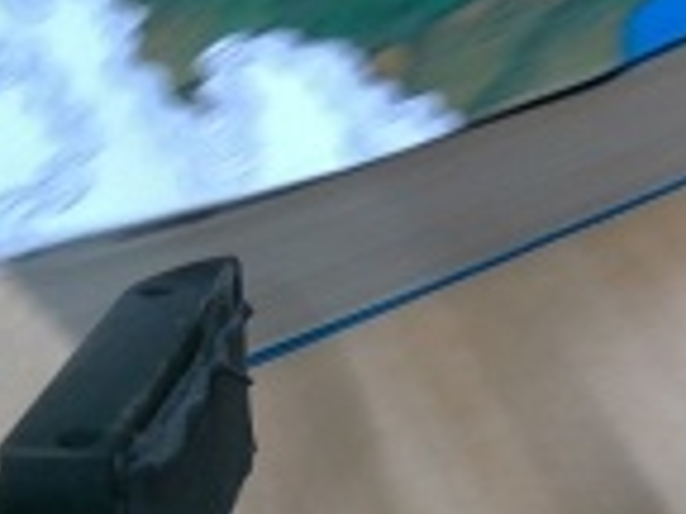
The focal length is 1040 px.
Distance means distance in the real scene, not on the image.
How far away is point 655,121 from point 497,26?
2.4 cm

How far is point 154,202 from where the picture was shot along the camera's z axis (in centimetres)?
10.3

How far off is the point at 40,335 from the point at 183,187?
1.76 inches

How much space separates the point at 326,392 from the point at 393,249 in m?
0.020

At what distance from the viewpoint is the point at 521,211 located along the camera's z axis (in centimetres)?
13.0

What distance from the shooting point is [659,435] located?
126 mm

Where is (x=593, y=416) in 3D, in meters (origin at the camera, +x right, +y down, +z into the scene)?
(0.032, 0.020, 0.128)

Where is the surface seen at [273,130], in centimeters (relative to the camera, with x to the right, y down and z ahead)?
(-0.7, -1.3, 11.2)

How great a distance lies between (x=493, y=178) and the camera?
121 millimetres

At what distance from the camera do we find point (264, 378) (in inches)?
5.29

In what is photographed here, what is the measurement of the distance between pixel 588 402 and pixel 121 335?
68 mm

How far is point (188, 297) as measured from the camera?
88 mm

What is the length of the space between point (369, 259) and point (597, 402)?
1.34 inches

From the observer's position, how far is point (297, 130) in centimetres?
11.1

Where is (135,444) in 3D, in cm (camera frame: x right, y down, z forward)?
(-1.4, 1.3, 7.1)

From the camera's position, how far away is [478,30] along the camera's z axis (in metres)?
0.115

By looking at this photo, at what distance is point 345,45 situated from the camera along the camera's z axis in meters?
0.116
